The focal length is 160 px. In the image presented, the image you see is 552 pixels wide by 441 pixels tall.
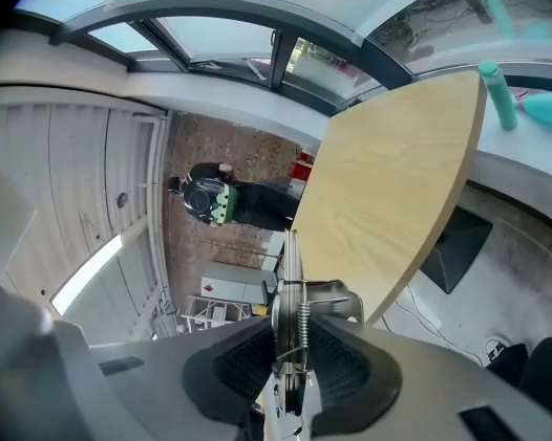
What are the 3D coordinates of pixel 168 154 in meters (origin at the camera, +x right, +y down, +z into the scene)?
(-1.921, -1.197, 2.535)

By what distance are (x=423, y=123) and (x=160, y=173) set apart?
10.808 ft

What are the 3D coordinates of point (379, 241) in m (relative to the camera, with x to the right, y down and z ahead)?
(0.191, 0.036, 0.256)

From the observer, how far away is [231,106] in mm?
1388

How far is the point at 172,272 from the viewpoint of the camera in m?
3.47

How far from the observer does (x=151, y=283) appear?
3.38 metres

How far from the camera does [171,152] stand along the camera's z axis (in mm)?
2530

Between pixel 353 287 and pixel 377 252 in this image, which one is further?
pixel 353 287

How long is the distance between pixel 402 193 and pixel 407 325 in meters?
0.96

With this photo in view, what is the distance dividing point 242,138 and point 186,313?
4118 mm

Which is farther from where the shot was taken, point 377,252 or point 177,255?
point 177,255

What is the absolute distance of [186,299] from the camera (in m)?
3.83

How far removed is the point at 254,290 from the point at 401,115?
3.39 metres

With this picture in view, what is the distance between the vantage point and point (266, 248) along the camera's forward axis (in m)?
3.40

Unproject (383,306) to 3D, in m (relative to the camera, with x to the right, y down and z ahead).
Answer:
(0.185, 0.148, 0.214)

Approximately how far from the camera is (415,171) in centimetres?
20.5

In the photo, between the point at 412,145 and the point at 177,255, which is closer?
the point at 412,145

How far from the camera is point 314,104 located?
55.50 inches

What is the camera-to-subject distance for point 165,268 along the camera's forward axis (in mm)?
3315

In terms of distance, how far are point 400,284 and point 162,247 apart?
394.4 centimetres

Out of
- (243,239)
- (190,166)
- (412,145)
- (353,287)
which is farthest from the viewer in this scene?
(243,239)

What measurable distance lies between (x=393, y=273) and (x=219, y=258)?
3.58 m

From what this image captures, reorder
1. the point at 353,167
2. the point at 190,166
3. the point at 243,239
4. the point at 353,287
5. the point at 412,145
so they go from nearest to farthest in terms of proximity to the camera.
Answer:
the point at 412,145 < the point at 353,287 < the point at 353,167 < the point at 190,166 < the point at 243,239
